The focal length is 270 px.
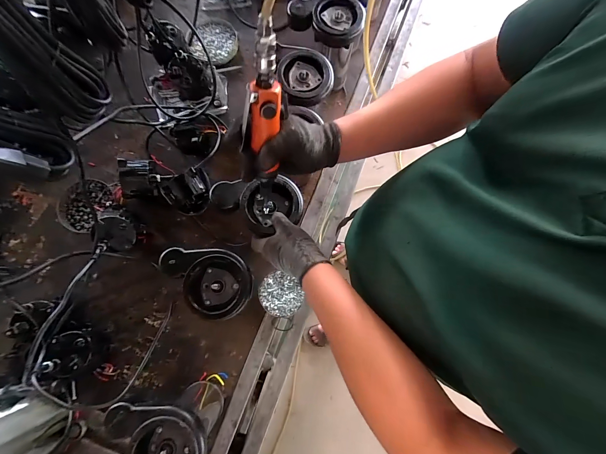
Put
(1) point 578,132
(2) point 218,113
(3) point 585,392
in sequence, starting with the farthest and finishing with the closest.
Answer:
1. (2) point 218,113
2. (1) point 578,132
3. (3) point 585,392

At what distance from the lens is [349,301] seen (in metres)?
0.372

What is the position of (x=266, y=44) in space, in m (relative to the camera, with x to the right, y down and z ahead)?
(-0.036, -0.183, 0.268)

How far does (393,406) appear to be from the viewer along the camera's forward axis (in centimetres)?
28.0

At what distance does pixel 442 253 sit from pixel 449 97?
241mm

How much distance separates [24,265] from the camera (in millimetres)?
645

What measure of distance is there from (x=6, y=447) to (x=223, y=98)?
83.3cm

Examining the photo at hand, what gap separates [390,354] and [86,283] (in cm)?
69.5

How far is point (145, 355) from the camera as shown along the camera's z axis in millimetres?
607

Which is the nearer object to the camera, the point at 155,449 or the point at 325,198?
the point at 155,449

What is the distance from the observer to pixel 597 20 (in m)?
0.189

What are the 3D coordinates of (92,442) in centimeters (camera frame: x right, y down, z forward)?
(-46.1, 47.3, 58.7)

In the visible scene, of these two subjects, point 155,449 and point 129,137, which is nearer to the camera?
point 155,449

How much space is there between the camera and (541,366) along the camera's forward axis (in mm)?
174

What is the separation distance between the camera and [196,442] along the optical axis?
1.417ft

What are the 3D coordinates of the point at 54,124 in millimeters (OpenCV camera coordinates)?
(-295, -122, 318)

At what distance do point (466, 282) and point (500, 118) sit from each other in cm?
15.2

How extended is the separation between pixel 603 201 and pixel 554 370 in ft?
0.355

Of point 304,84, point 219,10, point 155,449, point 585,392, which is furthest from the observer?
point 219,10

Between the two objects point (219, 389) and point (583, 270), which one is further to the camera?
point (219, 389)

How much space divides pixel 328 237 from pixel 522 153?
0.481 meters

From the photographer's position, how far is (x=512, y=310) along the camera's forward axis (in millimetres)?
195

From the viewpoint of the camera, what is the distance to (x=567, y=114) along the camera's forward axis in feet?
0.631
